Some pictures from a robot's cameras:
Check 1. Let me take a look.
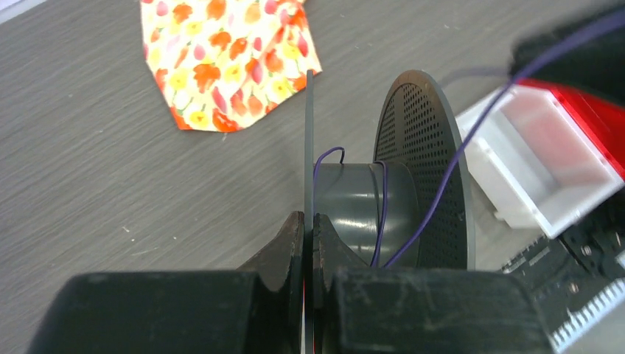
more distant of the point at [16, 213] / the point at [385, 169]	point at [16, 213]
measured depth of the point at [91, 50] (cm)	46.7
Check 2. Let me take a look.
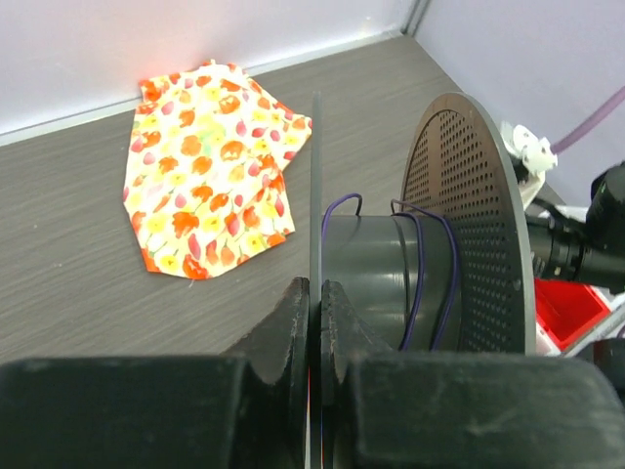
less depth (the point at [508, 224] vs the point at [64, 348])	point at [508, 224]
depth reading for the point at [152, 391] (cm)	3.2
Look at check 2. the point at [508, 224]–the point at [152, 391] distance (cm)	12.7
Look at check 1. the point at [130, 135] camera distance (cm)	44.8
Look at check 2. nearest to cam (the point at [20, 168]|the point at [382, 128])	point at [20, 168]
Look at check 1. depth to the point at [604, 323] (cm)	42.9
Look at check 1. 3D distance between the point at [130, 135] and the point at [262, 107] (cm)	19.0
